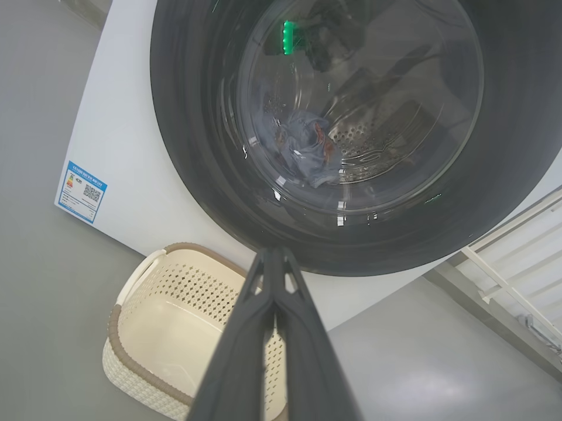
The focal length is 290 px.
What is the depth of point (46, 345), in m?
0.393
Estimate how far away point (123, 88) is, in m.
0.377
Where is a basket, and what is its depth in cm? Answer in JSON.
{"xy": [182, 287], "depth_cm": 55.5}
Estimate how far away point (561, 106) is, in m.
0.294
